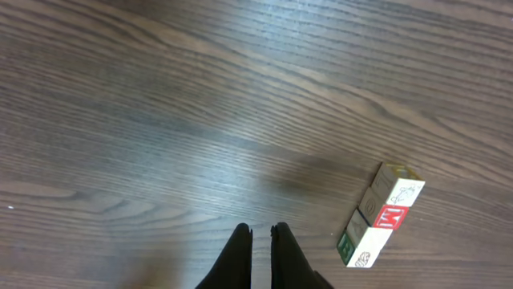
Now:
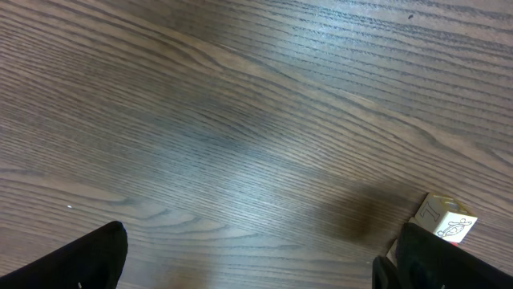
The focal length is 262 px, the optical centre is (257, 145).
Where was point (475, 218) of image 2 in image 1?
[423, 182]
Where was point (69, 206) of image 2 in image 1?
[10, 207]
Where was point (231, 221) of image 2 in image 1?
[193, 207]
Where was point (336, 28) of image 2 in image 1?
[282, 0]
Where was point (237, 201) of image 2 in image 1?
[197, 185]
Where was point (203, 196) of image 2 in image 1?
[161, 183]
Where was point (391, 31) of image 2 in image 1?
[337, 2]
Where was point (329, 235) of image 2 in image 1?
[292, 211]
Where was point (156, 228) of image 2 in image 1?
[114, 221]
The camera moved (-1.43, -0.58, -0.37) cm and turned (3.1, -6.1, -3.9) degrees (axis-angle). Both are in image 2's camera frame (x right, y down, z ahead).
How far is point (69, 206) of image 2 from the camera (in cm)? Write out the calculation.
Same point in image 1: (10, 207)
Lens distortion: small
Without the rotation = (10, 207) rotated by (-3.1, 6.1, 3.9) degrees = (52, 201)
Shift in x = 52 - 69 = -17 px
Pixels from centre = 52 - 257 = -205 px
Depth = (focal length * move right - pixels from centre * move ahead) / shift = (262 * (-1.43) - (-205) * (-0.37)) / (-17) = (-374.66 - 75.85) / (-17) = -450.51 / (-17) = 26.5 cm
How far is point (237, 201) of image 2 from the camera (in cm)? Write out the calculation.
Same point in image 1: (197, 185)
Lens distortion: small
Without the rotation = (197, 185) rotated by (-3.1, 6.1, 3.9) degrees = (222, 196)
Shift in x = 222 - 237 = -15 px
Pixels from centre = 222 - 257 = -35 px
Depth = (focal length * move right - pixels from centre * move ahead) / shift = (262 * (-1.43) - (-35) * (-0.37)) / (-15) = (-374.66 - 12.95) / (-15) = -387.61 / (-15) = 25.8 cm
